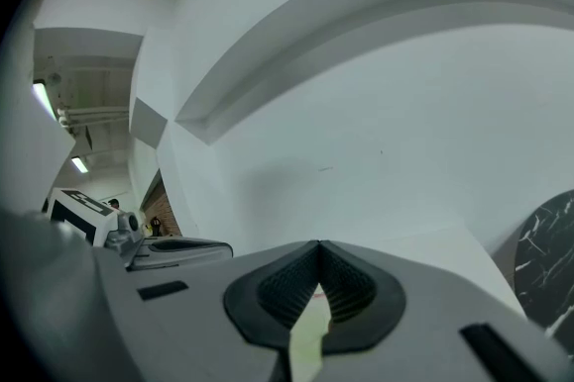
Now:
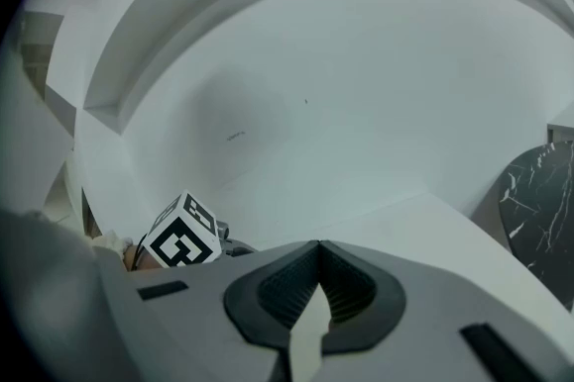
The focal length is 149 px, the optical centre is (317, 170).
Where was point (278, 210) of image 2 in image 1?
[348, 224]
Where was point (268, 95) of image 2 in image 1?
[353, 144]
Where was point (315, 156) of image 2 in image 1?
[382, 191]
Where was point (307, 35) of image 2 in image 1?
[385, 99]
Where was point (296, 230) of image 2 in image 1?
[358, 240]
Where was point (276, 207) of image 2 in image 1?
[347, 222]
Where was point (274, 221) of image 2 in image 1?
[342, 231]
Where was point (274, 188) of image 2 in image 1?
[348, 209]
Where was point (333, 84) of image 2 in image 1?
[401, 141]
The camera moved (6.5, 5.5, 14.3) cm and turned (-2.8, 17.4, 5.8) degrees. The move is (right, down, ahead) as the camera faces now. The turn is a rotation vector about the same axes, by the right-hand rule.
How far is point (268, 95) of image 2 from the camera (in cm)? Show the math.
Same point in image 1: (353, 144)
Lens distortion: too large to triangulate
Depth by eye: about 28.2 cm
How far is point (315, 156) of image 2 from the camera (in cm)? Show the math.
Same point in image 1: (382, 191)
Lens distortion: small
Without the rotation = (382, 191) rotated by (2.8, -17.4, -5.8) degrees = (334, 178)
Disparity in y = 178 - 156 = 22 px
Pixels from centre = 178 - 170 = 8 px
Depth = (focal length * move down - pixels from centre * move ahead) / disparity = (149 * 5.5 - 8 * 14.3) / 22 = (819.5 - 114.4) / 22 = 705.1 / 22 = 32.1 cm
